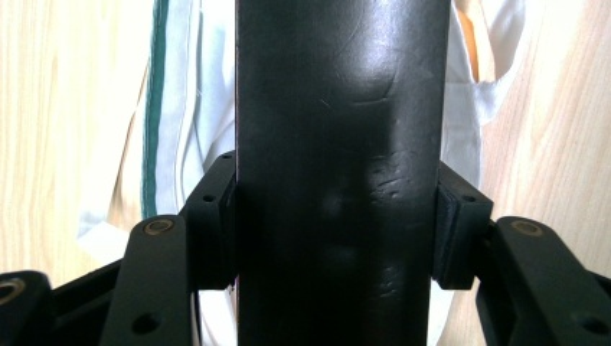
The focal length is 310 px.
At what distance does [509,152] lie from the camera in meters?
0.21

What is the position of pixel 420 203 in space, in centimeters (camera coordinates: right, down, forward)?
(3.0, 0.8, 8.3)

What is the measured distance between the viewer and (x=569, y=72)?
0.20 meters

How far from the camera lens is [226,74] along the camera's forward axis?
8.22 inches

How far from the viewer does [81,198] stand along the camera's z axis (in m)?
0.31

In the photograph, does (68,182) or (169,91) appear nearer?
(169,91)

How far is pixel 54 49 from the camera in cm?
30.1

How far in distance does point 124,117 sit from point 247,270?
0.871 ft

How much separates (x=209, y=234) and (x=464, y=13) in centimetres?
19.0

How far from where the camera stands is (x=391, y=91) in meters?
0.08

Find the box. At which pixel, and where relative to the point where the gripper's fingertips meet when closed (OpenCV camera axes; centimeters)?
(342, 144), offset (0.0, -0.9, -3.0)

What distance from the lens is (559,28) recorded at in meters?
0.20

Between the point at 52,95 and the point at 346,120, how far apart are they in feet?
1.15

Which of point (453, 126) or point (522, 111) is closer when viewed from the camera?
point (453, 126)

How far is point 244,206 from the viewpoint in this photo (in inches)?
3.35

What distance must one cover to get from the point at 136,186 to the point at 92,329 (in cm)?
25.8

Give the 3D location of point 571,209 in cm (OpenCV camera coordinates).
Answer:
(17.9, 2.4, 20.8)

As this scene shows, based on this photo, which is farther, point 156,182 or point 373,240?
point 156,182
